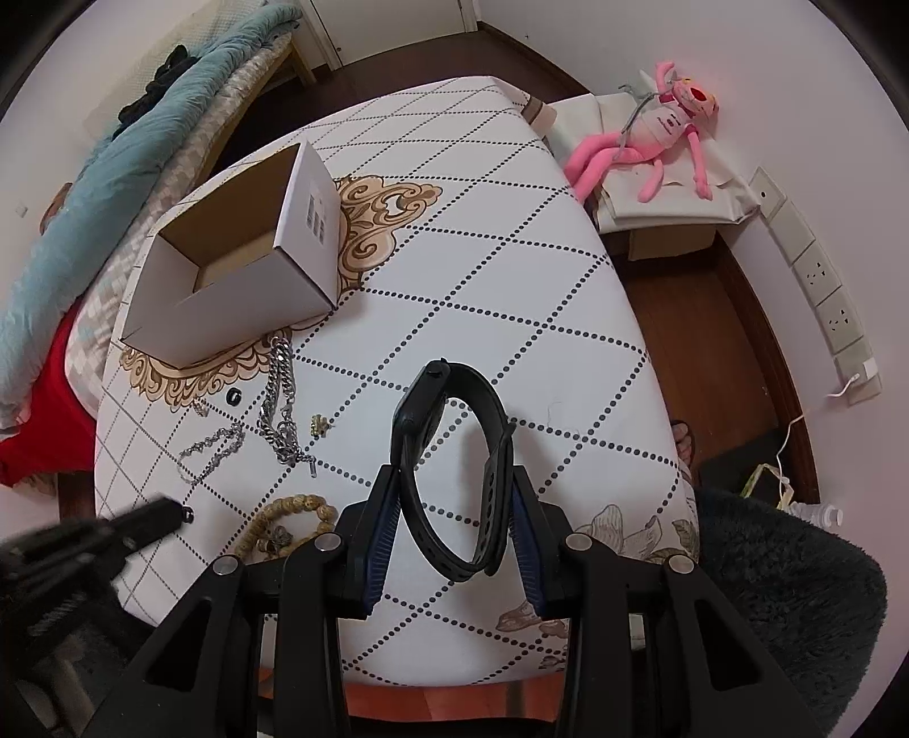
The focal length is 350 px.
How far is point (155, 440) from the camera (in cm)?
23.0
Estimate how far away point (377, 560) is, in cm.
7.8
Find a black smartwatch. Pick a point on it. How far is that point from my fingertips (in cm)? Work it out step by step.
Where the fingertips would meet: at (455, 482), depth ≈ 12.9 cm
Black smartwatch: at (443, 380), depth ≈ 13.0 cm
Ahead = object depth − fingertip depth = 13.0 − 12.9 = 0.1 cm
Right of the fingertips ≈ -0.4 cm
Down from the fingertips ≈ -3.8 cm
Straight-line distance = √(ahead² + right² + down²) = √(0.1² + (-0.4)² + (-3.8)²) = 3.8 cm
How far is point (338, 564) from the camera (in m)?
0.071
